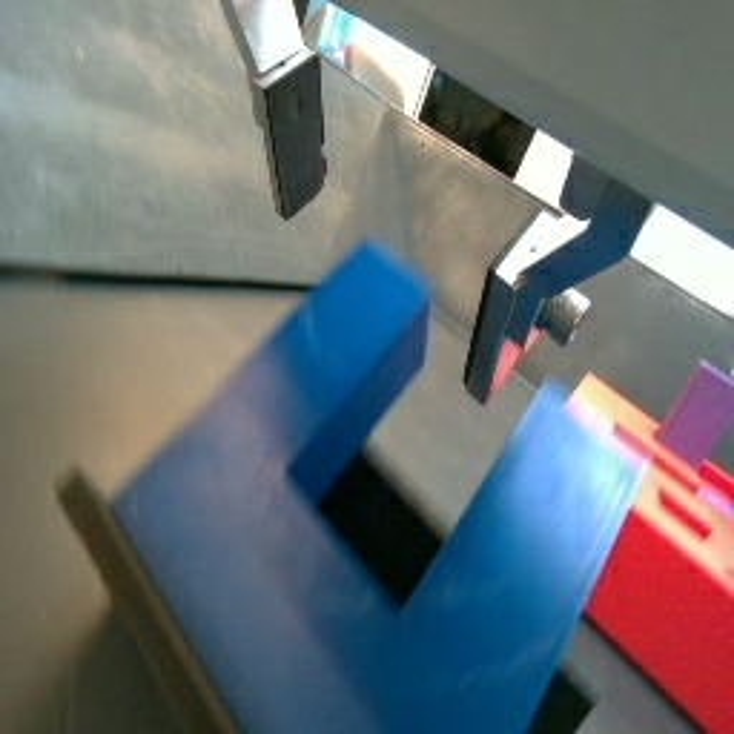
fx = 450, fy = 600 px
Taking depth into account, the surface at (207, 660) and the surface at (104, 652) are 4.5 cm apart.
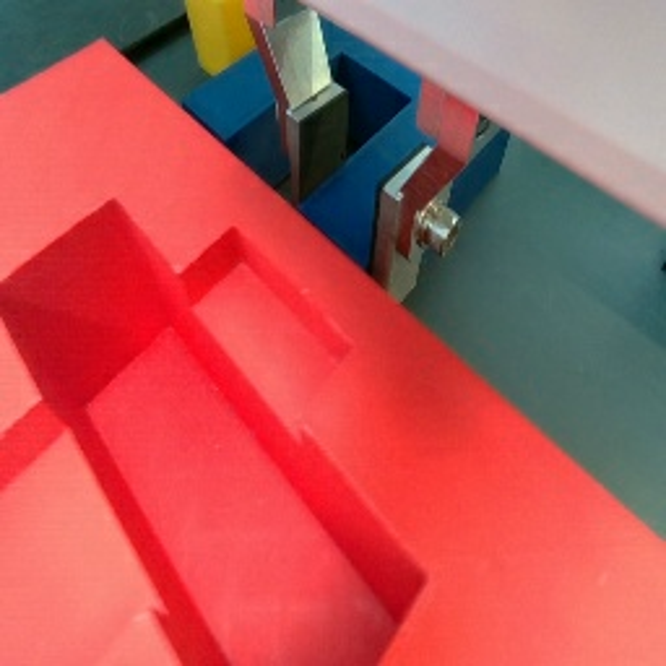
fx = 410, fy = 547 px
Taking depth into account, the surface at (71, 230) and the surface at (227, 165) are 4.3 cm apart.
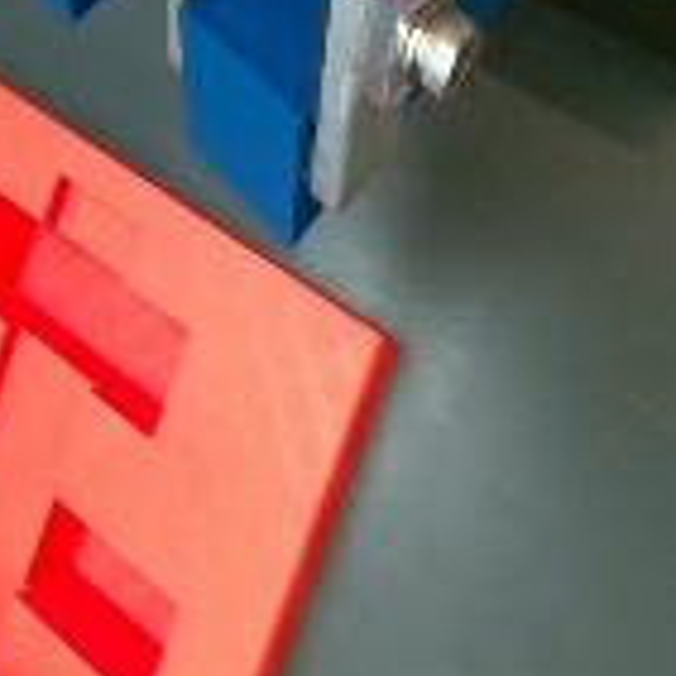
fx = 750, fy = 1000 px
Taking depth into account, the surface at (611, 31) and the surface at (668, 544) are 14.6 cm apart.
